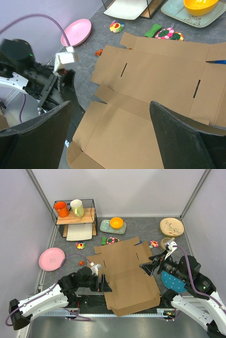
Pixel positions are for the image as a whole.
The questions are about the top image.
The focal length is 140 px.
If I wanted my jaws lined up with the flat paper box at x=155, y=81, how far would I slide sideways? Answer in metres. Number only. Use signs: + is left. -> -0.154
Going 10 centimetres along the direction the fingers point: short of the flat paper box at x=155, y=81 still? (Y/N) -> Y
